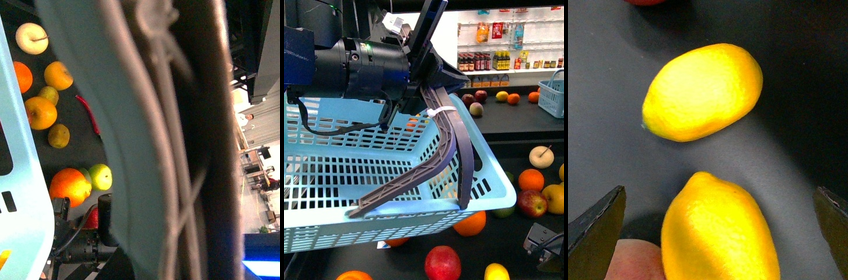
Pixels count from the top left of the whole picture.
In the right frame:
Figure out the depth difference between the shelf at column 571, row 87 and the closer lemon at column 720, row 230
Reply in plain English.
Depth difference is 77 mm.
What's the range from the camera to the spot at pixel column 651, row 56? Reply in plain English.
That's 196 mm.
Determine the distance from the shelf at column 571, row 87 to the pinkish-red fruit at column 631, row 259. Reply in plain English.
It comes to 150 mm.
